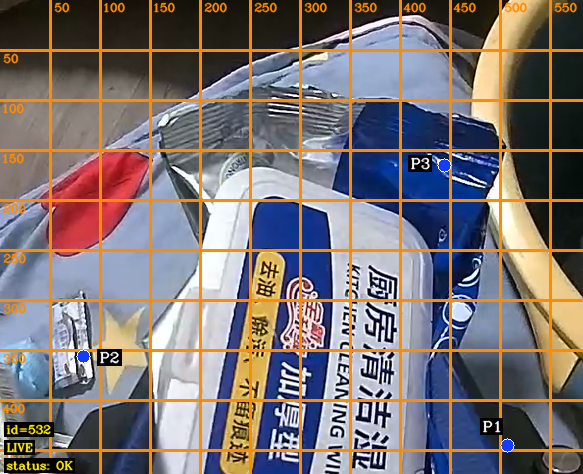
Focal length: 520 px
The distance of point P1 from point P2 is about 0.26 meters.
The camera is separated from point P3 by 0.12 meters.
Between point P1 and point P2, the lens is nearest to point P1.
